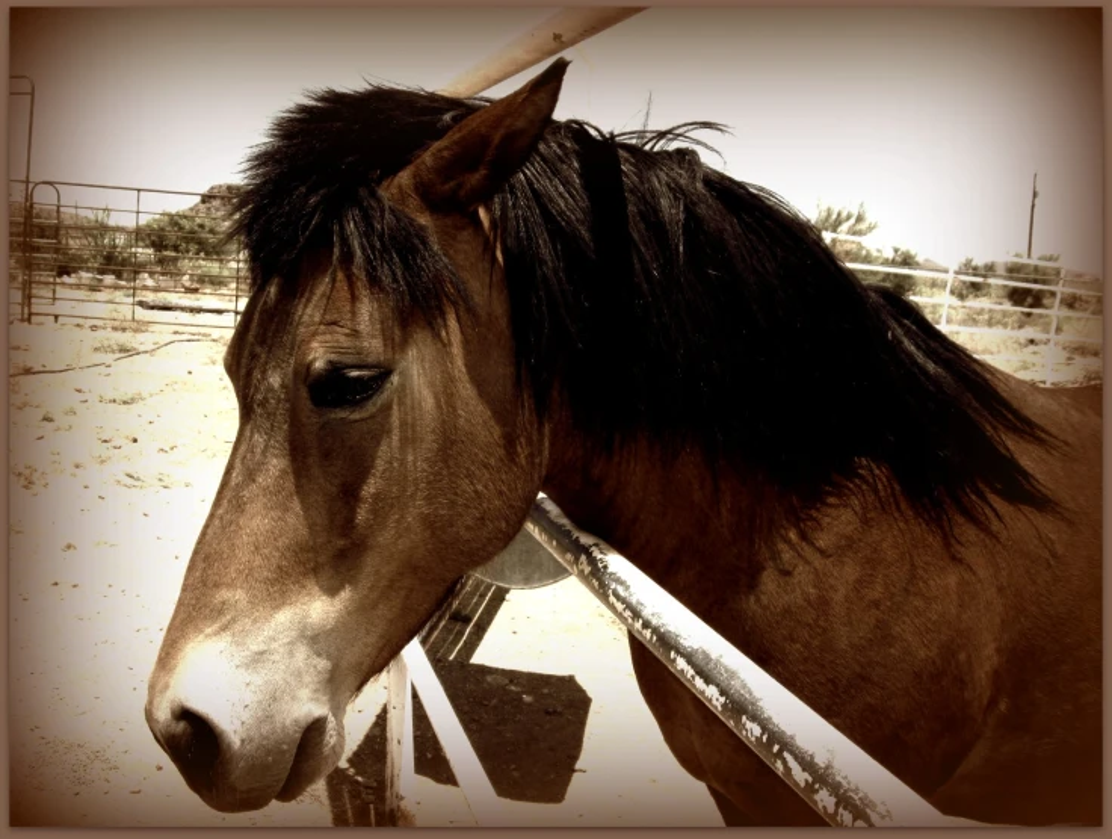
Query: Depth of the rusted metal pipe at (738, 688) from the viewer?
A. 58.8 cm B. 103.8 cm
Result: B.
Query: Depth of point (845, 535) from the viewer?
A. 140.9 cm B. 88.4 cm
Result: A.
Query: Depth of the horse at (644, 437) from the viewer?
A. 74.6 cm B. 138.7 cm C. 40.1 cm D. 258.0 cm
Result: B.
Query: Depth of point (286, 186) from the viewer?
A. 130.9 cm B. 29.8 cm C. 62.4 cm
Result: A.
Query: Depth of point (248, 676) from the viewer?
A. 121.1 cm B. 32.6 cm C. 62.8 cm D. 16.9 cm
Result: A.
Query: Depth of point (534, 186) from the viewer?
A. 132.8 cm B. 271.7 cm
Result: A.
